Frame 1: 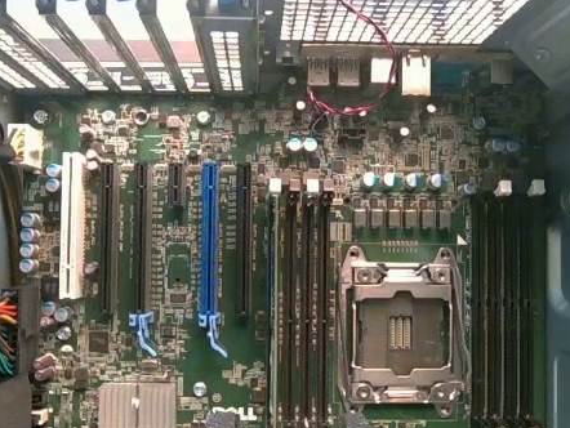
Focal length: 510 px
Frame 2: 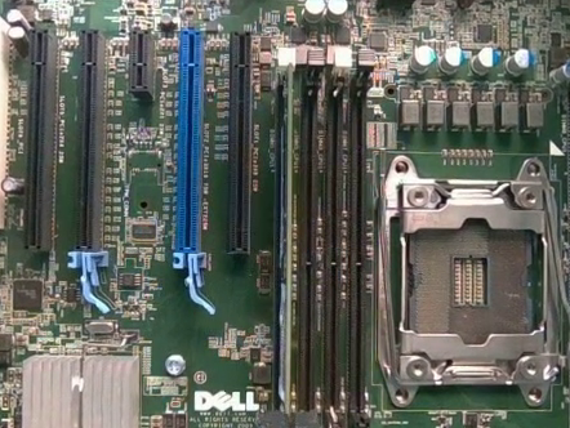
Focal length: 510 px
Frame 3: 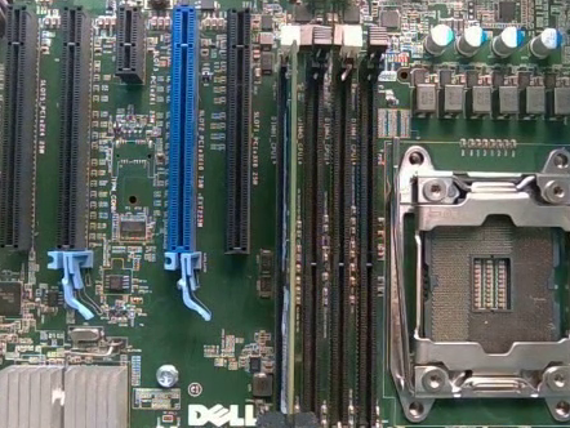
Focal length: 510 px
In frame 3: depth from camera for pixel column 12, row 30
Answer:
18.3 cm
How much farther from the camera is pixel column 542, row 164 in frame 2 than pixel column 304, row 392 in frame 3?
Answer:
3.5 cm
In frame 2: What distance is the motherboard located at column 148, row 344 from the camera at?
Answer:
20.6 cm
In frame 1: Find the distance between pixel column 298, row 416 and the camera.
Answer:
30.2 cm
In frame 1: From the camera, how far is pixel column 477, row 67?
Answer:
31.5 cm
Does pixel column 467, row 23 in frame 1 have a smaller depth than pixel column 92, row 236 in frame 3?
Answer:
no
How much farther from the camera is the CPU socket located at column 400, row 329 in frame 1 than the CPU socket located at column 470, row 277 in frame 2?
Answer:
9.7 cm
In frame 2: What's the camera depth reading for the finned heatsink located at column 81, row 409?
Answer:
19.4 cm
